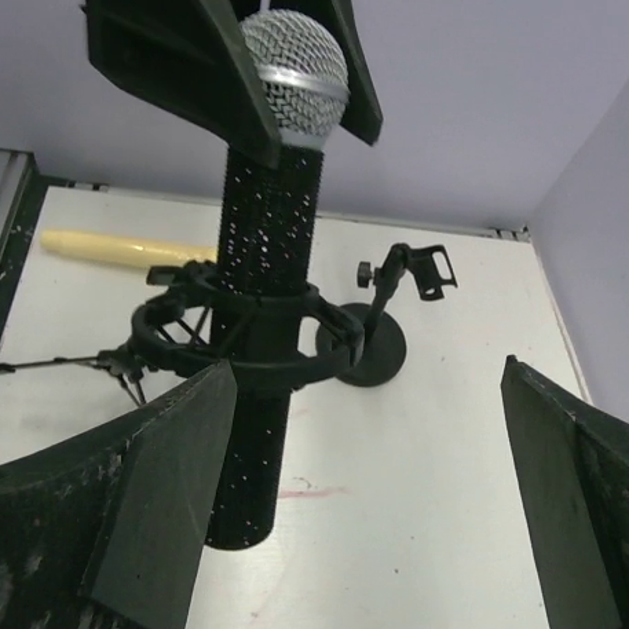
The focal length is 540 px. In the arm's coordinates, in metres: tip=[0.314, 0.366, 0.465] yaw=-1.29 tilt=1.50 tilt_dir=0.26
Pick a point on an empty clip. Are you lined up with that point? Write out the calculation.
Empty clip: at (421, 267)
Spot straight below the gripper: (232, 598)
Gap right in the picture ≈ 0.124 m
Gap up in the picture ≈ 0.270 m
Picture right, in the arm's axes = (cos(yaw), sin(yaw)) = (cos(-1.29), sin(-1.29)) = (0.277, -0.961)
Picture up, in the arm's axes = (-sin(yaw), cos(yaw)) = (0.961, 0.277)
Move = gap right × picture right + gap up × picture up = 0.124 × (0.277, -0.961) + 0.270 × (0.961, 0.277) = (0.294, -0.044) m
Target = tip + move = (0.314, 0.366) + (0.294, -0.044) = (0.608, 0.322) m
Length of the move = √(0.294² + (-0.044)²) = 0.297 m
Lined up (within 0.02 m)? 0.297 ≥ 0.02, so no
